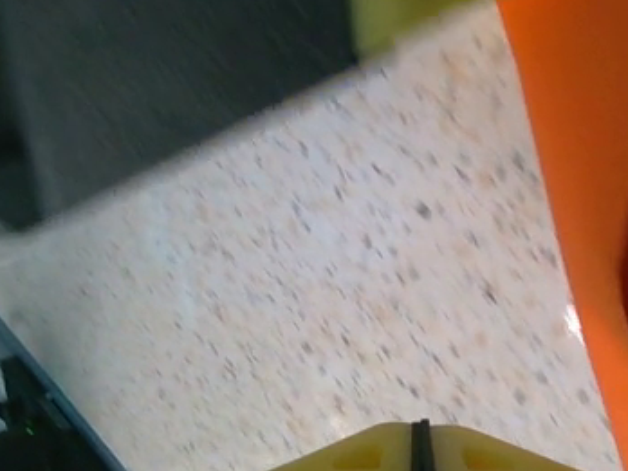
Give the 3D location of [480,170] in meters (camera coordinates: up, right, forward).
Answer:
(0.013, 0.034, 0.140)

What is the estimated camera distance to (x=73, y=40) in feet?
0.211

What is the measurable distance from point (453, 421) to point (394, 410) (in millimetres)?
22

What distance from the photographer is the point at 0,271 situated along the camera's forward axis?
1.747 ft

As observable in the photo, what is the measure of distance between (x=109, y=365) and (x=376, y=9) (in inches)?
13.40

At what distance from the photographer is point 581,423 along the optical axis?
13.3 cm

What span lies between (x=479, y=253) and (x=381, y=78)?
0.046m

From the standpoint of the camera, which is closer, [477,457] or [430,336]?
[477,457]

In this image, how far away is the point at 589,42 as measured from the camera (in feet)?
0.366

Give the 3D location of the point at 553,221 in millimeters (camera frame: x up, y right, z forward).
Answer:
(3, 44, 127)

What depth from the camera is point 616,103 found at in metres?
0.110

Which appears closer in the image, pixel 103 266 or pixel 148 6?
pixel 148 6

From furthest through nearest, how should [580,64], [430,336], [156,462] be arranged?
[156,462] → [430,336] → [580,64]

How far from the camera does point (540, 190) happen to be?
5.07 inches

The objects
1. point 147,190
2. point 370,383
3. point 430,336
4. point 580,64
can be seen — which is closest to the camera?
point 580,64

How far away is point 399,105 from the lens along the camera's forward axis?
156mm

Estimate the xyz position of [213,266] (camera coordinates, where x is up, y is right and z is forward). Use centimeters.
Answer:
(-1.0, -3.3, 25.0)

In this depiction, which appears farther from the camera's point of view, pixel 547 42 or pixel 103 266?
pixel 103 266

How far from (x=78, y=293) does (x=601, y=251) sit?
12.60 inches

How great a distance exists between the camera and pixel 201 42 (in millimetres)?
62

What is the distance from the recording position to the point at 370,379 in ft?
0.616

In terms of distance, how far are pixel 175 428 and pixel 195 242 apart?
98 mm
